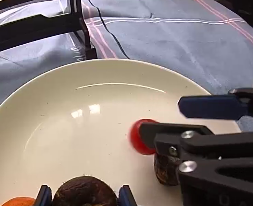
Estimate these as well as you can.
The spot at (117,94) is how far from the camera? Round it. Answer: 24 cm from the camera.
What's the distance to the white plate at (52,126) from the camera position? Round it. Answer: Somewhere near 20 cm.
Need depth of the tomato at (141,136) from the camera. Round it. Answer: 14 cm from the camera.
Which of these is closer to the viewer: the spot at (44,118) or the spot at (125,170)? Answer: The spot at (125,170) is nearer.
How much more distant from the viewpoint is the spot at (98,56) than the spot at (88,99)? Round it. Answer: I'd say 8 cm.
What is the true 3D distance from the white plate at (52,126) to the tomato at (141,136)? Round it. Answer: About 11 cm.
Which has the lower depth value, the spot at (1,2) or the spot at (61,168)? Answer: Pretty sure it's the spot at (61,168).
